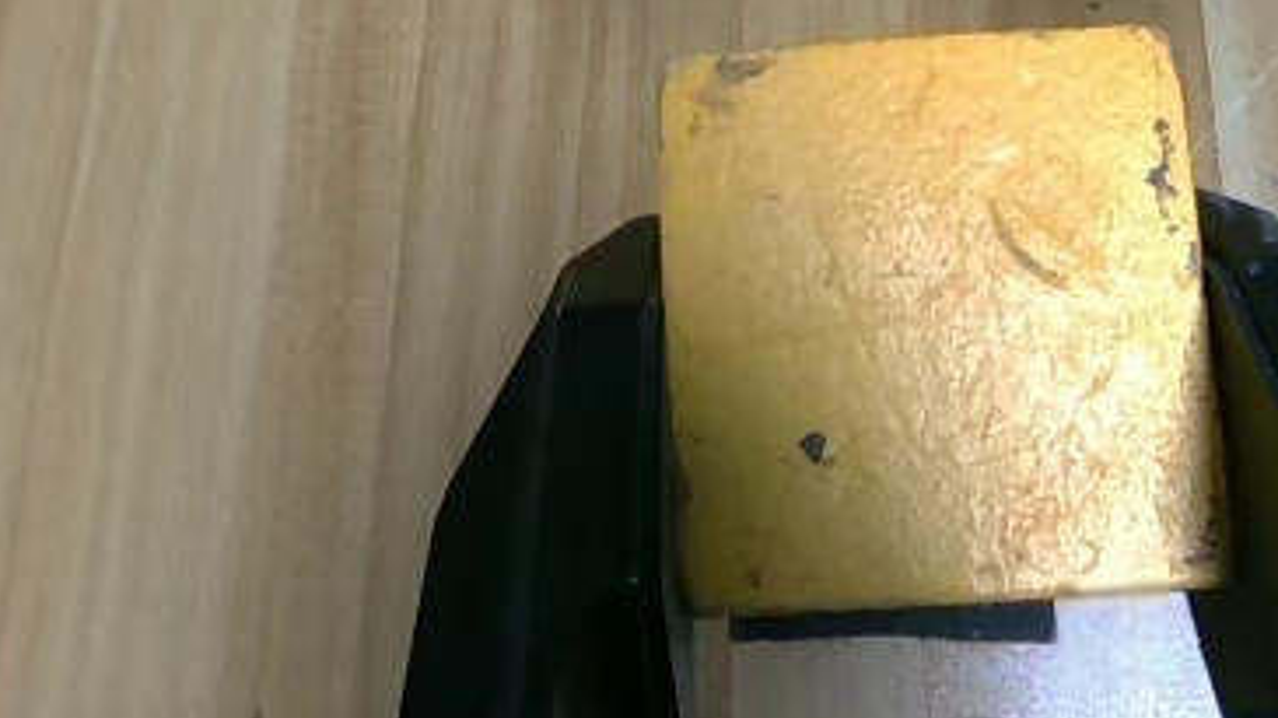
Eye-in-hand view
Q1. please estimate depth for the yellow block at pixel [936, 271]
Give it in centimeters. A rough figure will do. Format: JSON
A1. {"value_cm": 10}

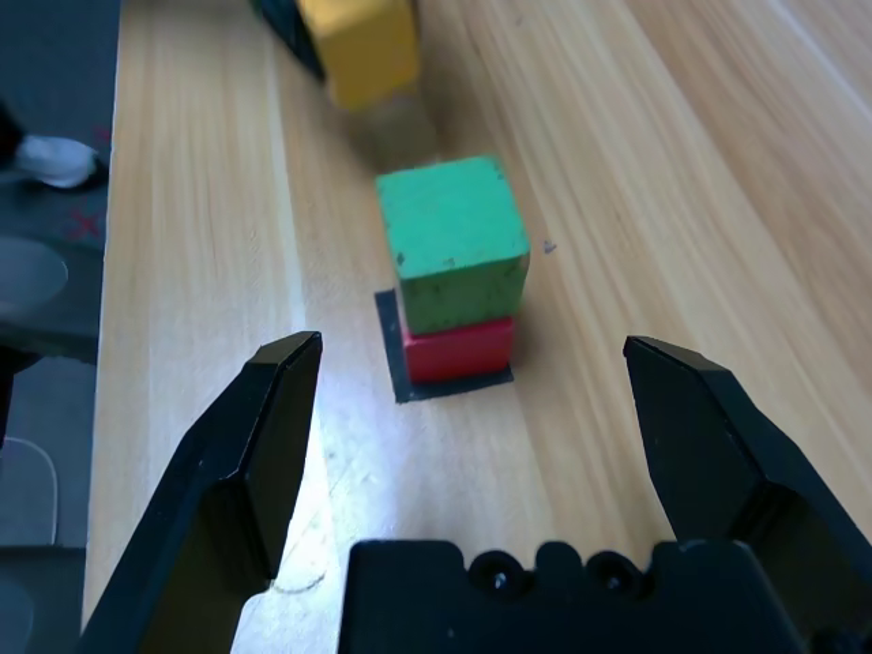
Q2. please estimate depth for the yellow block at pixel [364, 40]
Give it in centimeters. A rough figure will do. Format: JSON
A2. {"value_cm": 22}

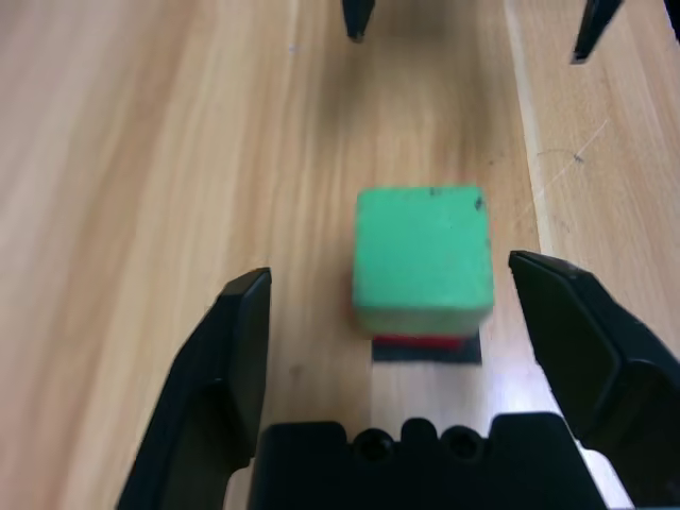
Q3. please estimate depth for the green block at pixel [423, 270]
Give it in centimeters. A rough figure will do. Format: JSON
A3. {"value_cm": 14}

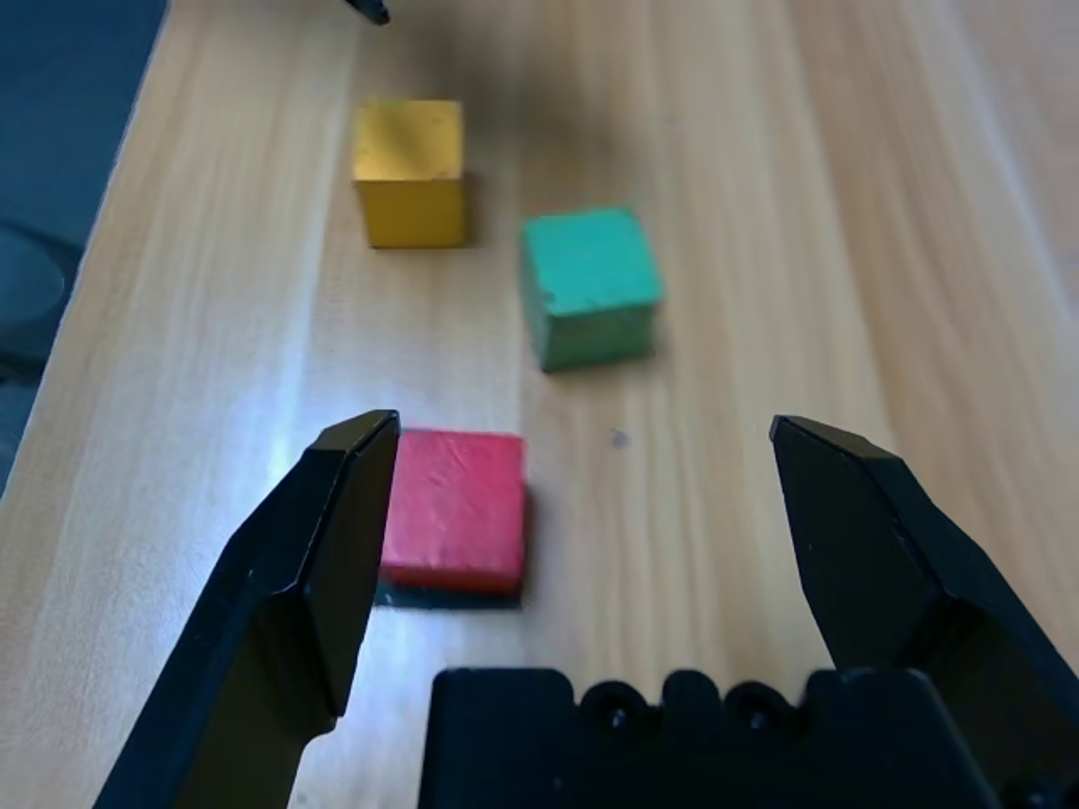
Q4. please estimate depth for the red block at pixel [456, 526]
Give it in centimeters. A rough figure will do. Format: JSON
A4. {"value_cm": 19}

